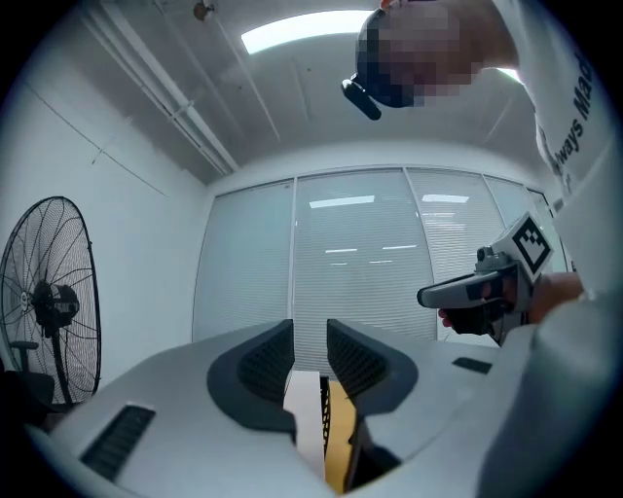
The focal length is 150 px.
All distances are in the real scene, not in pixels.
1. Kindly provide the distance between the point at (355, 160) and the point at (407, 292). Tell me briefly.
Best guess: 4.8 feet.
2. Which is closer to the camera if you compare the point at (270, 183) and the point at (407, 292)? Answer in a sentence.
I'd say the point at (407, 292).
3. What's the depth of the point at (223, 243) in this frame? Answer in a sentence.
Its depth is about 4.9 feet.
4. Work out how much farther the point at (265, 138) lies from the camera than the point at (326, 273) does. Tell me briefly.
2.8 feet.
5. i need the depth for the point at (338, 160)
Tell me briefly.
5.1 feet.
